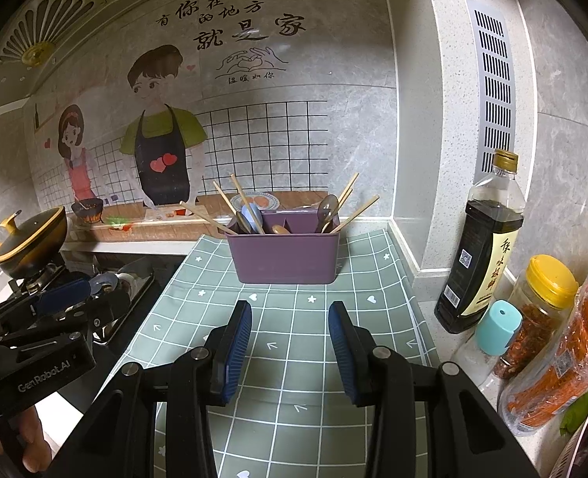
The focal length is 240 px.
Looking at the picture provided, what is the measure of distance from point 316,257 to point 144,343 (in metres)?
0.320

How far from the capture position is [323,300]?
0.384m

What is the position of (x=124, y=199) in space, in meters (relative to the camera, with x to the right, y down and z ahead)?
(-0.490, -0.117, 0.564)

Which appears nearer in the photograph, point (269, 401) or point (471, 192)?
point (269, 401)

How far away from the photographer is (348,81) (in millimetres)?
387

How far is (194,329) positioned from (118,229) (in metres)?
0.498

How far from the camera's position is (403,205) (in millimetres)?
442

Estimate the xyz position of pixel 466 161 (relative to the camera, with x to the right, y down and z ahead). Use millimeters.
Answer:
(237, -109, 256)

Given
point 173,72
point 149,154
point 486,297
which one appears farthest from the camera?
point 149,154

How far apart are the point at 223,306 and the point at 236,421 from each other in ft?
0.673

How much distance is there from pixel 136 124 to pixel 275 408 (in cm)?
65.2

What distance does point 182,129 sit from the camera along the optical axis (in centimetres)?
46.1

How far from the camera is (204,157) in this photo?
0.492 meters

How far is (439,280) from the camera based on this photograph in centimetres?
33.9

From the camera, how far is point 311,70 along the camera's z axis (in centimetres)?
38.3

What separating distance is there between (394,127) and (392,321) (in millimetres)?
369

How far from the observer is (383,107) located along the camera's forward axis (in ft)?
1.326

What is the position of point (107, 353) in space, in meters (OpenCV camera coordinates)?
(-0.307, 0.186, 0.272)

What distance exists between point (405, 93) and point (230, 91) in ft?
1.123

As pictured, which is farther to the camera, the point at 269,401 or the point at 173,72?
the point at 173,72

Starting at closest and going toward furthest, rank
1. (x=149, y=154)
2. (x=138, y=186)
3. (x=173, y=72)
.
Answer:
(x=173, y=72) < (x=149, y=154) < (x=138, y=186)

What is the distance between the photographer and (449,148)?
253 mm

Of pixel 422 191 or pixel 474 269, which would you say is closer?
pixel 474 269
